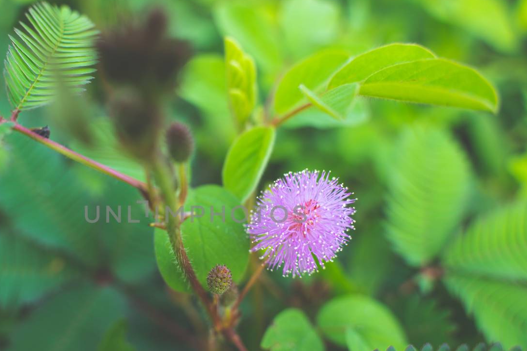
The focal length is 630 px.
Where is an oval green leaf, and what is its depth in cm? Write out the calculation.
Position in the image: (433, 84)
Edges: (366, 79), (495, 90)
Span in pixels = sqrt((495 - 366)^2 + (90 - 79)^2) = 129 px
Real span ≈ 2.3 cm
Depth = focal length * real span / span in pixels = 630 * 2.3 / 129 = 11.2 cm
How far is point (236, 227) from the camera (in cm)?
11.9
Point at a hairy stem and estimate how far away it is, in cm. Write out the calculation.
Position in the image: (178, 238)
Edges: (155, 156), (216, 330)
Span in pixels = sqrt((216 - 155)^2 + (330 - 156)^2) = 184 px
Real span ≈ 3.2 cm
Depth = focal length * real span / span in pixels = 630 * 3.2 / 184 = 11.0 cm
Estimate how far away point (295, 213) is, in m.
0.121
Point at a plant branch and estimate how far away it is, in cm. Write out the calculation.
Position in the image: (80, 157)
Edges: (1, 119), (147, 190)
Span in pixels = sqrt((147 - 1)^2 + (190 - 119)^2) = 162 px
Real span ≈ 2.9 cm
Depth = focal length * real span / span in pixels = 630 * 2.9 / 162 = 11.3 cm
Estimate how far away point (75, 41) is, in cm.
11.6
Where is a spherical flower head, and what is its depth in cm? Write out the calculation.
Position in the image: (301, 222)
Edges: (262, 258), (340, 183)
Span in pixels = sqrt((340 - 262)^2 + (258 - 183)^2) = 108 px
Real span ≈ 2.1 cm
Depth = focal length * real span / span in pixels = 630 * 2.1 / 108 = 12.2 cm
